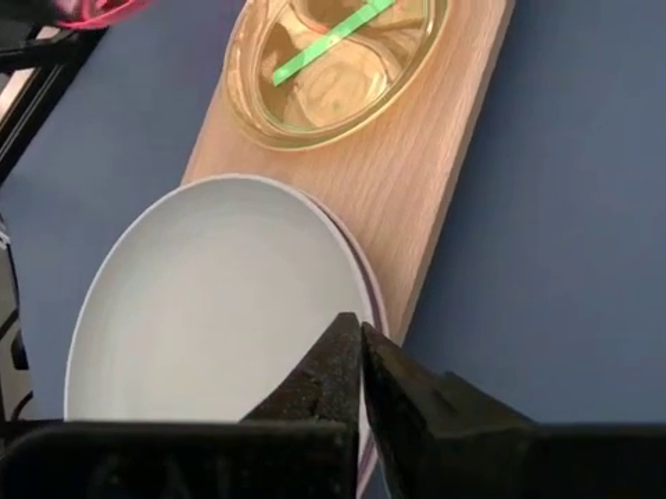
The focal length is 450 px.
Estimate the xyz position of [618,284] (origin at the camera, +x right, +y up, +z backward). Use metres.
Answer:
(0.131, -0.016, -0.213)

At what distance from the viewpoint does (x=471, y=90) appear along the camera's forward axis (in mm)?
224

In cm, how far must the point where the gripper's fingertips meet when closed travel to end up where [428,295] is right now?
15.4

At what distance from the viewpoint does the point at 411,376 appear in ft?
0.242

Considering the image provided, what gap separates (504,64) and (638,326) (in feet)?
0.517

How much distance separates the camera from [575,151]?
0.235 meters

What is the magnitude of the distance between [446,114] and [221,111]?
0.169m

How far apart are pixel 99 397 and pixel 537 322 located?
0.806 ft

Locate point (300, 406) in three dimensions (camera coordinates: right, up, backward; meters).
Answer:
(-0.005, -0.022, -0.062)

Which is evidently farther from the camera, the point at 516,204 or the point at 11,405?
the point at 11,405

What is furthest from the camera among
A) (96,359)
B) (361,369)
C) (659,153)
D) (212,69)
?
(212,69)

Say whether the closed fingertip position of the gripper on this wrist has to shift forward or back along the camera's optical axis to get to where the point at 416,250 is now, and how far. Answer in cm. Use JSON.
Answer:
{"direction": "forward", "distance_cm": 11.1}

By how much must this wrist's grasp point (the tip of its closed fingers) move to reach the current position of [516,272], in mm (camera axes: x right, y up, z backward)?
(90, 8, -126)

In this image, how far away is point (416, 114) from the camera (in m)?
0.237

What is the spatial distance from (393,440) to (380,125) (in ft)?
0.652

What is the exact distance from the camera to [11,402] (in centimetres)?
194.1

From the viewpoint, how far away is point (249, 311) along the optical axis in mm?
251

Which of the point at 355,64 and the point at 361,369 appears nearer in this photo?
the point at 361,369

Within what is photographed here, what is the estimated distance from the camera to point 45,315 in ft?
1.478

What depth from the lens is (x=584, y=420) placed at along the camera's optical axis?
206 mm

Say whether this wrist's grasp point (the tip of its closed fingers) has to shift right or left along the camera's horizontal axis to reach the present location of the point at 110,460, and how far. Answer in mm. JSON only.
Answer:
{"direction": "left", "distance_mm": 22}

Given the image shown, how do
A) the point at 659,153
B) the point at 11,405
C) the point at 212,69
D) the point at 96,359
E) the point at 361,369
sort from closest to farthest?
the point at 361,369 → the point at 659,153 → the point at 96,359 → the point at 212,69 → the point at 11,405

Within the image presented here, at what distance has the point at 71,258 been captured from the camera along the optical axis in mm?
449

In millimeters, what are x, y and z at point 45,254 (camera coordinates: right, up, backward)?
(-320, -5, -478)

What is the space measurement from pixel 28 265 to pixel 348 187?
43.8 cm

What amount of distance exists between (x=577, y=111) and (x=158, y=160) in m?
0.335

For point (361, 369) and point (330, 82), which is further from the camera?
point (330, 82)
